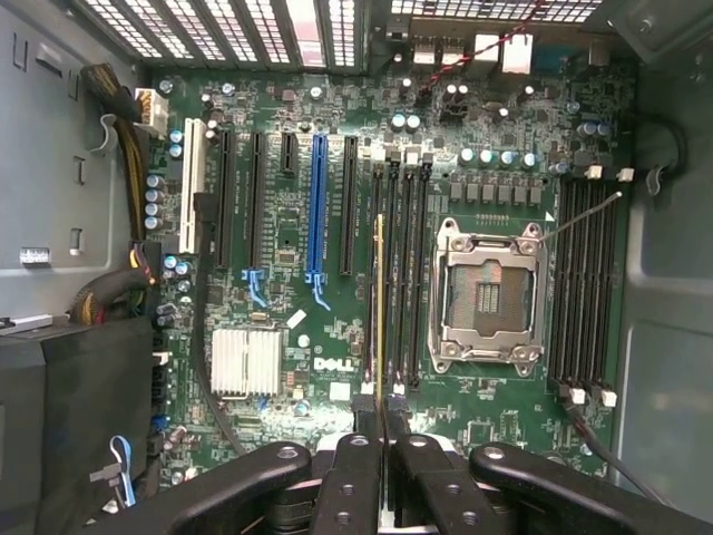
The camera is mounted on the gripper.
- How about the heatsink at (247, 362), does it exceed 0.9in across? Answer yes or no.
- yes
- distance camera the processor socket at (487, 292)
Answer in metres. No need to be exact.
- Its depth is about 0.29m.
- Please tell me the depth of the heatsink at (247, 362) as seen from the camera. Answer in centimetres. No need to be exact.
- Looks like 29cm.
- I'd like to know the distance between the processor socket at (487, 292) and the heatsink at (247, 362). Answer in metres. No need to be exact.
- roughly 0.17m
